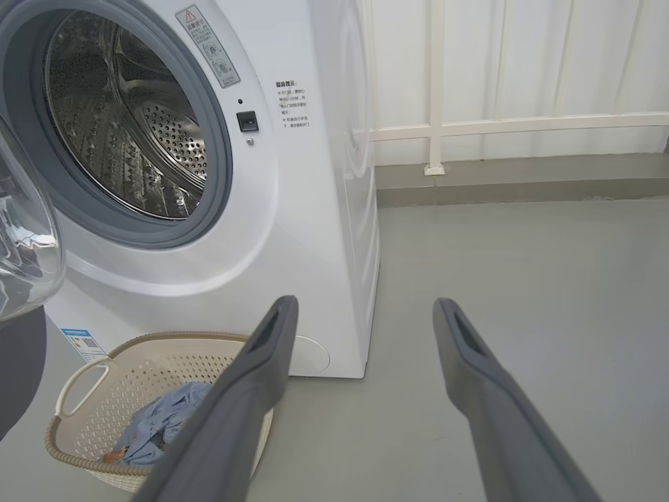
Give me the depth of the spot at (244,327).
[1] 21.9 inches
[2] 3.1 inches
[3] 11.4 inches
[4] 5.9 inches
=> 1
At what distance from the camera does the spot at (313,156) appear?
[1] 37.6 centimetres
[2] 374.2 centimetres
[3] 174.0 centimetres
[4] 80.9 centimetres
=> 1
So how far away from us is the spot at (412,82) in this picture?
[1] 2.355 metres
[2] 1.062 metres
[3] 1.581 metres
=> 2
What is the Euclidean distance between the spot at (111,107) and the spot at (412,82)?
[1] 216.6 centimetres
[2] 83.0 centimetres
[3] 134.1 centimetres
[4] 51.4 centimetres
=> 2
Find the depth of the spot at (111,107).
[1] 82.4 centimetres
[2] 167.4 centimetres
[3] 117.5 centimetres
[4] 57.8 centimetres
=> 4
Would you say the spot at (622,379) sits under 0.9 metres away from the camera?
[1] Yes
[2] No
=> 1
